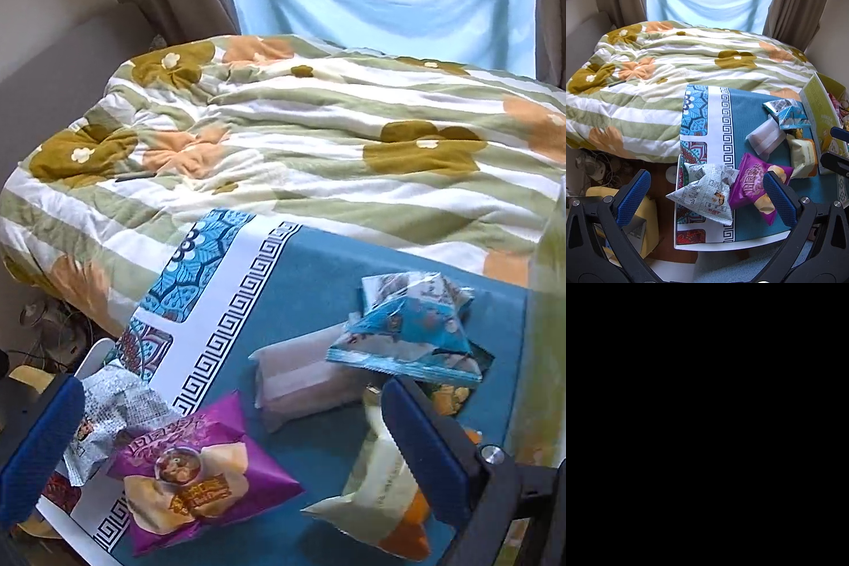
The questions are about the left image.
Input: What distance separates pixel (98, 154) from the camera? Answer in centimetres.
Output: About 83.3 centimetres.
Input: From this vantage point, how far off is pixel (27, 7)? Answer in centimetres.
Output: About 71.7 centimetres.
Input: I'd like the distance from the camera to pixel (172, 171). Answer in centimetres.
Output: About 84.4 centimetres.
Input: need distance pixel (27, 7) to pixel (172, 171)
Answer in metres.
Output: About 0.969 metres.
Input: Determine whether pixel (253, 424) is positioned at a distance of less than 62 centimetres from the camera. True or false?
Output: True.
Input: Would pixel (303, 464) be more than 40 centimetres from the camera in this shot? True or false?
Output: False.
